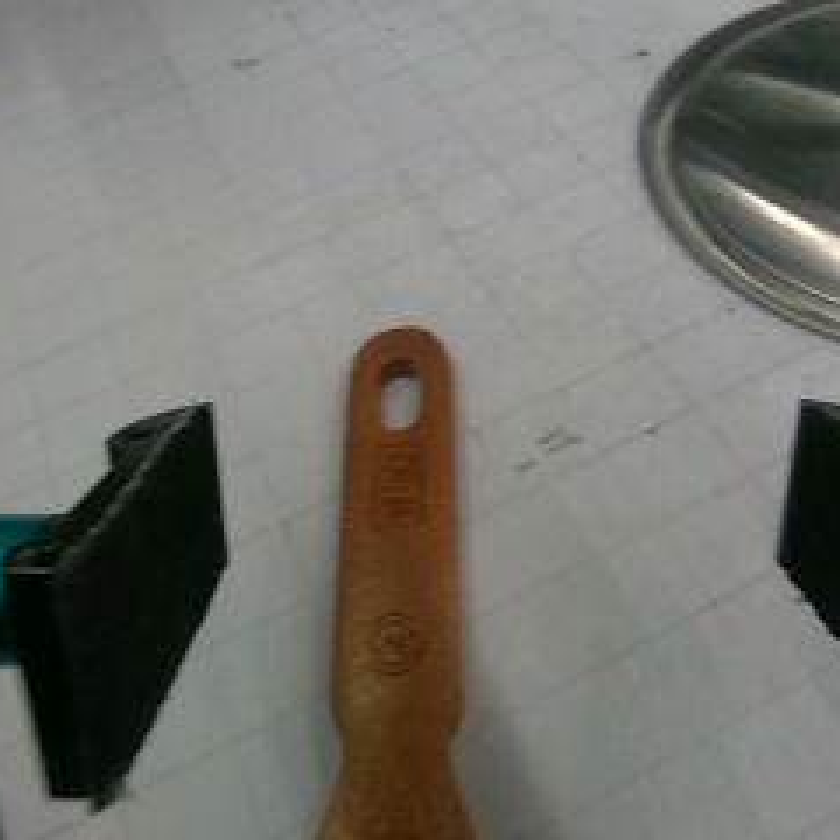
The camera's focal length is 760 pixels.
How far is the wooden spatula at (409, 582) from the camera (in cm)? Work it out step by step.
Physical size ≈ 2.4 cm
Edge pixels: (337, 582), (460, 582)
Size in pixels = 460 − 337 = 123 px
Distance from the camera = focal length × physical size / size in pixels = 760 × 2.4 / 123 = 14.8 cm
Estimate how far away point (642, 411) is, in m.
0.174
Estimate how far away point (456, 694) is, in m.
0.139
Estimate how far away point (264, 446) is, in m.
0.183
